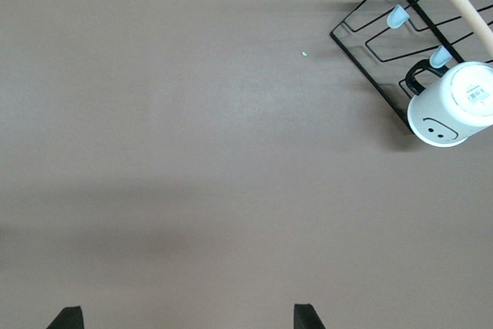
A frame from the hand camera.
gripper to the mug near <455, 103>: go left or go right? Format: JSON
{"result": "right"}
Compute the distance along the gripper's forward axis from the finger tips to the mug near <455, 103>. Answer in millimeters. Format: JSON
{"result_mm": 285}
